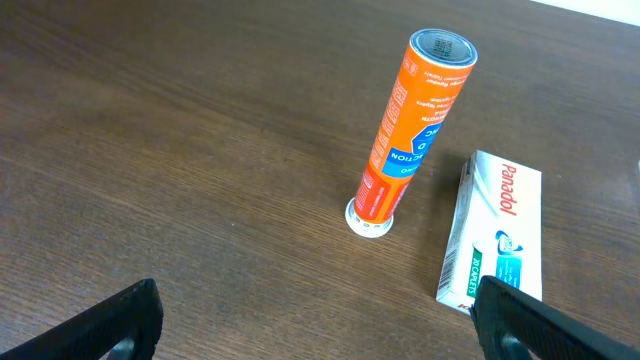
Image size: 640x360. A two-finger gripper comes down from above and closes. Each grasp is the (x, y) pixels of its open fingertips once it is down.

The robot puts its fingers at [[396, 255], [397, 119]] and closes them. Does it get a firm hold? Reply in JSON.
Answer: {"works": false, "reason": "finger_hits_object"}

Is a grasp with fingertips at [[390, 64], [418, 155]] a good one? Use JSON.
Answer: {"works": true}

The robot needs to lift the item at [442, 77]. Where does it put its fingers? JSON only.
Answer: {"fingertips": [[369, 87], [470, 126]]}

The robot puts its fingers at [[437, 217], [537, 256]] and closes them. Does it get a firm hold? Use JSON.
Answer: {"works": true}

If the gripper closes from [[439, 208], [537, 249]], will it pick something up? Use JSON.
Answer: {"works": true}

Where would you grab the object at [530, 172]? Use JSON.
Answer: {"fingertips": [[428, 218], [544, 256]]}

